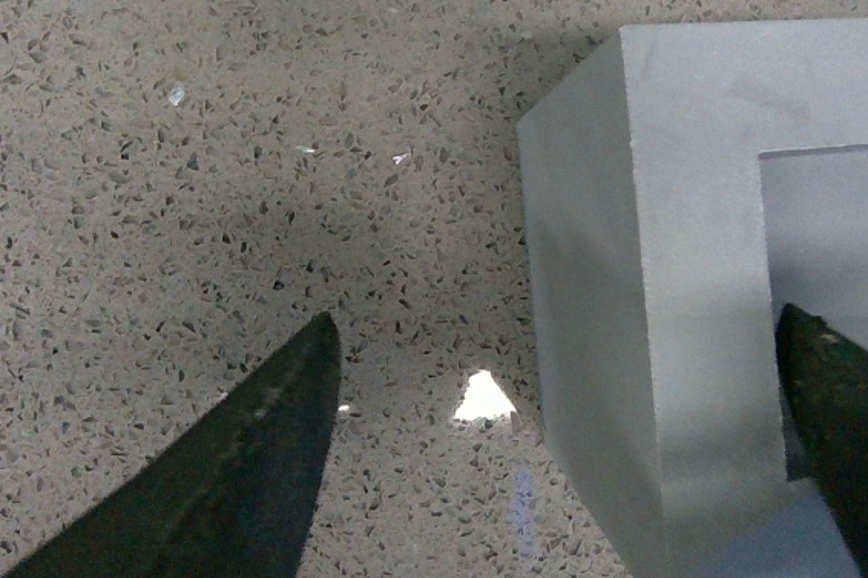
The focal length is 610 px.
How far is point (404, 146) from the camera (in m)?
0.159
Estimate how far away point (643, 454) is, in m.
0.092
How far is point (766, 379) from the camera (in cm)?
8.8
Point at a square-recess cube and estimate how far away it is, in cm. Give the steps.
Location: (721, 172)
Opposite edges: (748, 24), (763, 520)
Size in pixels = √((763 - 748)² + (520 - 24)²) = 496 px
Physical size ≈ 7.3 cm
Distance from the camera = focal length × physical size / size in pixels = 610 × 7.3 / 496 = 9.0 cm
